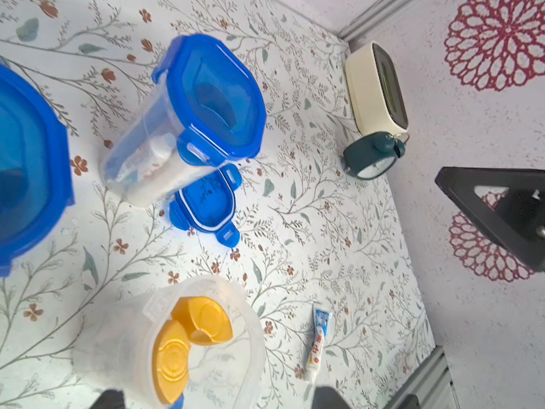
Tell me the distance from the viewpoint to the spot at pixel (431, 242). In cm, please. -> 81.1 centimeters
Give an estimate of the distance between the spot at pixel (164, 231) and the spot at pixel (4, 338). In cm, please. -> 15.4 centimeters
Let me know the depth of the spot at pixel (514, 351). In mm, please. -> 710 millimeters
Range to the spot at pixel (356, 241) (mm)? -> 597 millimeters
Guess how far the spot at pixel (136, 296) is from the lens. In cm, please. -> 27.4 centimeters
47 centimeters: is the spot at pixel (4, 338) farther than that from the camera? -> No
